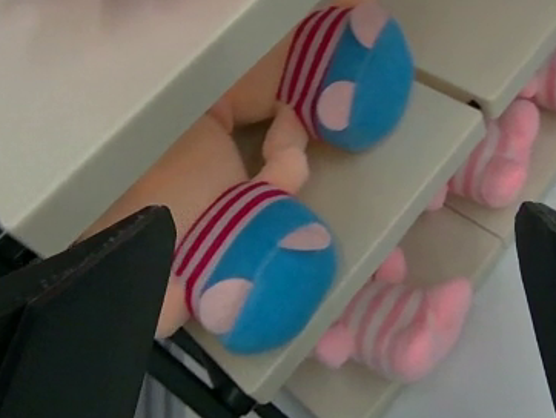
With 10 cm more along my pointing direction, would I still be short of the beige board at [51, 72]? No
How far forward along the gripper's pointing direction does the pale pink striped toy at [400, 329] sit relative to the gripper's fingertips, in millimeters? 110 mm
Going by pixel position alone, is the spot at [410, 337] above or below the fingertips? Below
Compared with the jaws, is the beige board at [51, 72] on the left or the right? Left
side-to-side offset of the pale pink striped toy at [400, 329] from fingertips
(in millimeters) Right 46 mm
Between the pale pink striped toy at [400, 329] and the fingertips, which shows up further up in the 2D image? The fingertips
